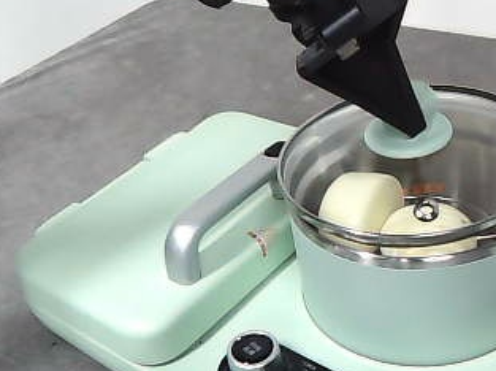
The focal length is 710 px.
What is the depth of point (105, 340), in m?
0.48
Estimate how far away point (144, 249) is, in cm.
51.0
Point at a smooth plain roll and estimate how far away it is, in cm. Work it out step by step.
Pixel: (360, 202)
Edge pixels: (327, 191), (397, 209)
Span in pixels = √((397 − 327)² + (209 − 191)²) = 72 px
Real span ≈ 4.6 cm
Distance = focal length × real span / span in pixels = 710 × 4.6 / 72 = 45.4 cm
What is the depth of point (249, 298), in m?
0.50
